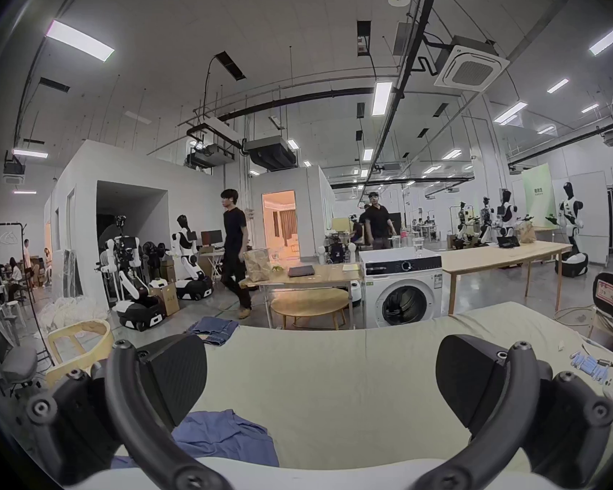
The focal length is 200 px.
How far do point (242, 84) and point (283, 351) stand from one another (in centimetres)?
615.4

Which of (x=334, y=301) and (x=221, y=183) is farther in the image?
(x=221, y=183)

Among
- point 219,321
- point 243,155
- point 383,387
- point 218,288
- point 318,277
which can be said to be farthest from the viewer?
point 243,155

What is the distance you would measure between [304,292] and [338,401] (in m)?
1.669

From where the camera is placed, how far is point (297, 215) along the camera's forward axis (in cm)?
642.9

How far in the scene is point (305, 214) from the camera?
639.3 centimetres

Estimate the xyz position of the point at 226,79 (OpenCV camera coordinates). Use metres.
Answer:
(-2.193, -4.290, 3.970)

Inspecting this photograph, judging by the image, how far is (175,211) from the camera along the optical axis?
433.7 centimetres

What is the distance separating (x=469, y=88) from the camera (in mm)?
1939

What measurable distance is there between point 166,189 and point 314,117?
5.470 metres

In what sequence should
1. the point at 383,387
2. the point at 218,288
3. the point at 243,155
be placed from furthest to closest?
the point at 243,155, the point at 218,288, the point at 383,387

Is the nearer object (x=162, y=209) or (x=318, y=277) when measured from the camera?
(x=318, y=277)

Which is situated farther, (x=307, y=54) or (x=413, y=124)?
(x=413, y=124)

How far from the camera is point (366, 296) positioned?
1383 millimetres

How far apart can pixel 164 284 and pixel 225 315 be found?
107.8 cm

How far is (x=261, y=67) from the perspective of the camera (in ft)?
12.209

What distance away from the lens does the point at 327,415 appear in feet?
1.520

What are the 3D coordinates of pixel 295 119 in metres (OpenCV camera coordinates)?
(-0.436, -4.528, 6.491)

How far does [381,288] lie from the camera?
135.3 centimetres

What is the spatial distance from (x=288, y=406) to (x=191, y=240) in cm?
362.4

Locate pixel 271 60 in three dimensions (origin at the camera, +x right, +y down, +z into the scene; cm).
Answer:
(-91.1, -432.8, 348.9)

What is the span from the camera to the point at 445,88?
13.271ft

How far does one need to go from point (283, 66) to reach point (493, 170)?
659.4 cm
